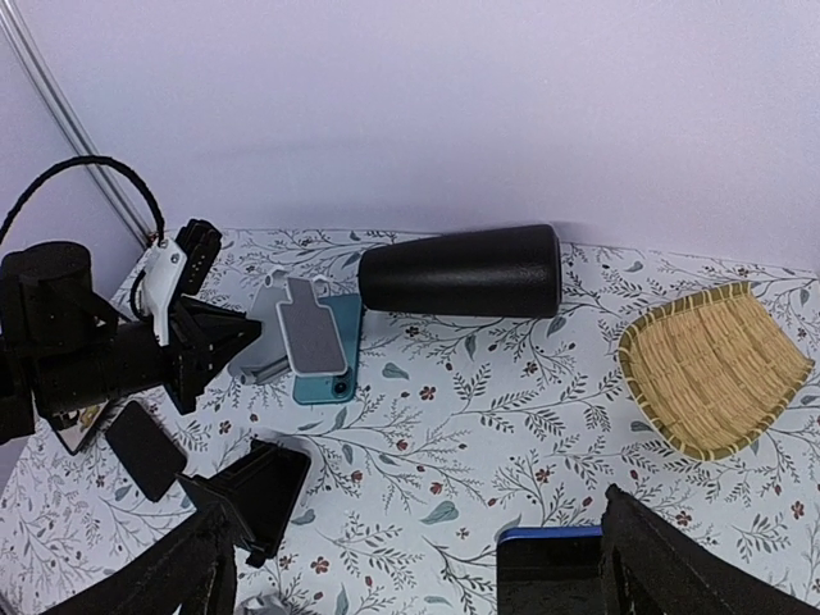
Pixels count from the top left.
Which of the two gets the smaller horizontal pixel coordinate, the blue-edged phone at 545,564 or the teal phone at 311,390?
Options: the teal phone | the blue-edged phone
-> the teal phone
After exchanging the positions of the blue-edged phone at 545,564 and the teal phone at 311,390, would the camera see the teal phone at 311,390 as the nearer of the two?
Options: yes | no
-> yes
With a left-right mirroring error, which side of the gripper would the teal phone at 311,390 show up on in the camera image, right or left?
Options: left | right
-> right
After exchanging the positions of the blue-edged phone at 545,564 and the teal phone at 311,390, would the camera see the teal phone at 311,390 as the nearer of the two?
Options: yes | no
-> yes
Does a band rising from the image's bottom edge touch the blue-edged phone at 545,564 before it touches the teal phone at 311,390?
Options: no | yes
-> yes
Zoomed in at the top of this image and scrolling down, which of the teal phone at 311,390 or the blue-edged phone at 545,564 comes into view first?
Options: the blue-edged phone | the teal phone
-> the teal phone
